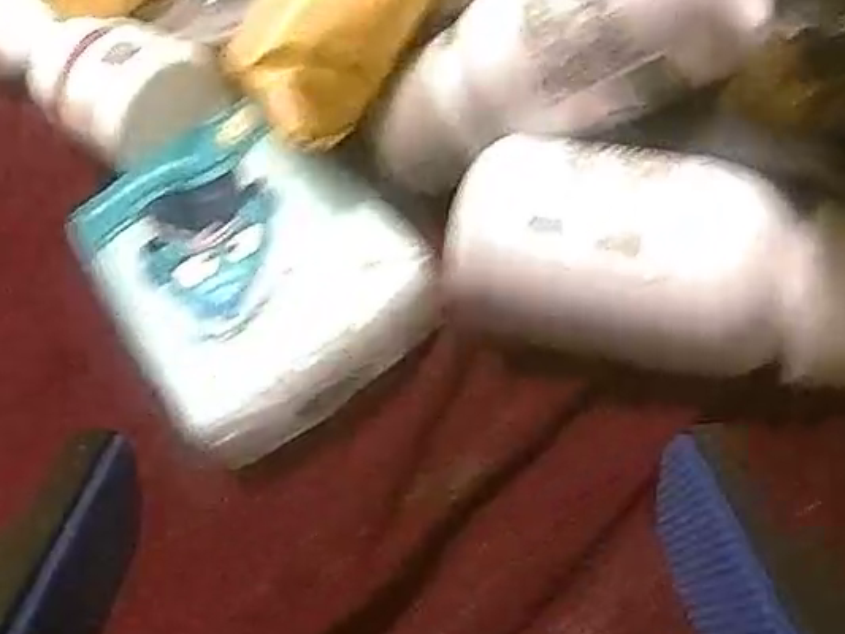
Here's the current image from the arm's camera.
Q1. Say the depth of the teal tissue pack at (254, 300). Roughly is fine. Answer in a sentence.
A1. I'd estimate 18 centimeters.

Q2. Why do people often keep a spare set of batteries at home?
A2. So they can quickly replace dead ones in things like remotes and torches.

Q3. To grasp the teal tissue pack at (254, 300), what opening width is needed? Roughly is fine. Tell me briefly.
A3. Close to 6 centimeters.

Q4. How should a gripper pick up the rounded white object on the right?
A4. Close the jaws gently across its narrower width so that it doesn't roll away or get squashed.

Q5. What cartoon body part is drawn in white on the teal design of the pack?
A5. Eyes

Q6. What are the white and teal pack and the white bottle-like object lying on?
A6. They are lying on a dark red cloth.

